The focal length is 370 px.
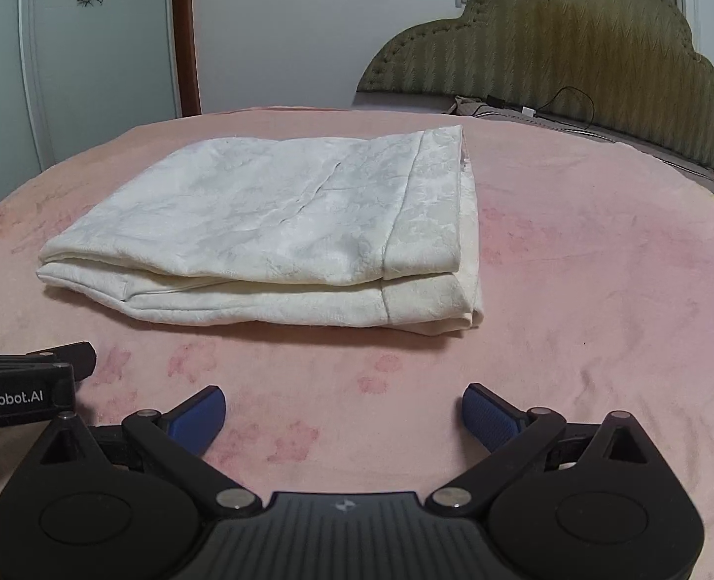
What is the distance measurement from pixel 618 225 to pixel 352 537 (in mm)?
371

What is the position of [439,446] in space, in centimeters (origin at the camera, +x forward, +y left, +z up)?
(12.8, -3.1, -5.9)

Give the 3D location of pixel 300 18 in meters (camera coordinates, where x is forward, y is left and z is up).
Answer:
(1.173, 0.216, 1.090)

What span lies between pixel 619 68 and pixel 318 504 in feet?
5.658

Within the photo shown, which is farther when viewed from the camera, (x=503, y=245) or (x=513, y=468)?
(x=503, y=245)

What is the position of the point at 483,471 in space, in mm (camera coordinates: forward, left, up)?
(64, -26, -36)

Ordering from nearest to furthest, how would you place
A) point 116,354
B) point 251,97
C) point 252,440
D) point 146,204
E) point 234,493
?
point 234,493 → point 252,440 → point 116,354 → point 146,204 → point 251,97

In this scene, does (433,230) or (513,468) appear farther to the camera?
(433,230)

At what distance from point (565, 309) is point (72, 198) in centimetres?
50.2

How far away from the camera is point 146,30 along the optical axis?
39.13 inches

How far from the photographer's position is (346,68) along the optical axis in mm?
1282

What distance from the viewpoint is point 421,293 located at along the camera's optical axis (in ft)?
0.518

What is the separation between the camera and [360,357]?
164 millimetres

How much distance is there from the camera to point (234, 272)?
0.548ft

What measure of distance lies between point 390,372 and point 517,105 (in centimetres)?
141.4

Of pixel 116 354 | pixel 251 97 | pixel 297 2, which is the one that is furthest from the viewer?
pixel 251 97

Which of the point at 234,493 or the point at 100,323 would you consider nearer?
the point at 234,493

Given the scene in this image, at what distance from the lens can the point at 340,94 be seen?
4.436 ft

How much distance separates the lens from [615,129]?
45.88 inches

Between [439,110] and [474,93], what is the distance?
6.28 inches

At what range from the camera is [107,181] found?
0.372 m

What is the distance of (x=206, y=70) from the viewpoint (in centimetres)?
132.7

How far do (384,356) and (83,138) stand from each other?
48.26 inches
